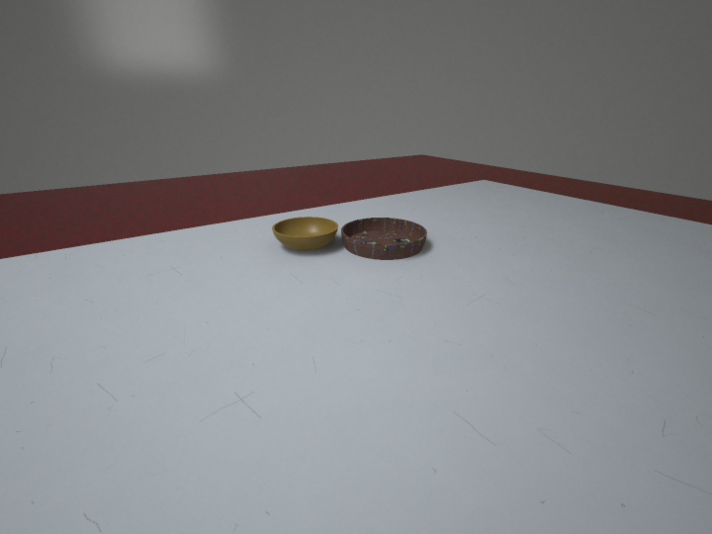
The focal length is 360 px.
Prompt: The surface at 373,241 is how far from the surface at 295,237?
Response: 12.0 centimeters

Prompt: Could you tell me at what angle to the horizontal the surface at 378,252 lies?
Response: 79°

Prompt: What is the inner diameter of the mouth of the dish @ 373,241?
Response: 11.6 centimeters

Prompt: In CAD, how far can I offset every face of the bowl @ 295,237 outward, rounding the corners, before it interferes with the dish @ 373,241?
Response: 0.5 centimeters

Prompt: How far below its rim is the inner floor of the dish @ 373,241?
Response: 2.0 centimeters

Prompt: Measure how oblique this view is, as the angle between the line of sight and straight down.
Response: 65°

